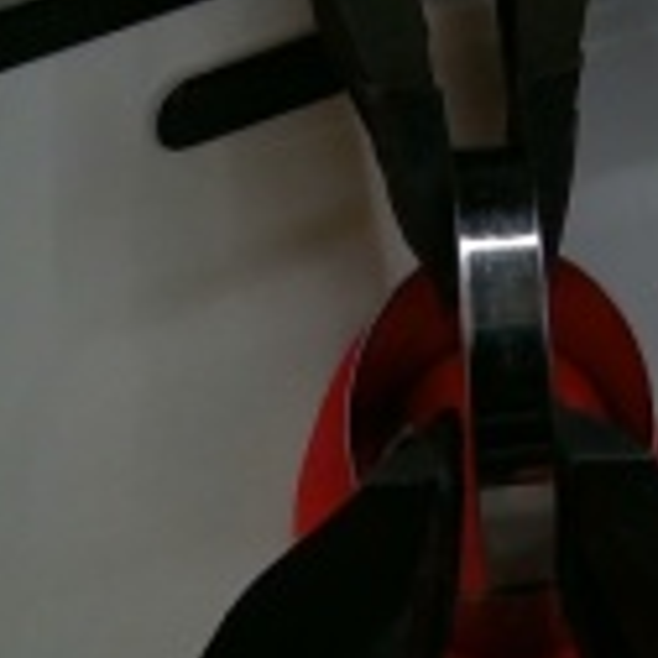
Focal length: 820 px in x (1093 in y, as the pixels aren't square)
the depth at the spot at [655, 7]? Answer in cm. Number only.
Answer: 22.7
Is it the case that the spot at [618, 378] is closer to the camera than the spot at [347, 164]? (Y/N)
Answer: Y
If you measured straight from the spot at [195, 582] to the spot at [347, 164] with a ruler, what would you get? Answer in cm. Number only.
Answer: 9.4
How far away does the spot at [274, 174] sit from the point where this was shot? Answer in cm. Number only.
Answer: 23.7
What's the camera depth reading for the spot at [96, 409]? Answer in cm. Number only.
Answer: 22.0
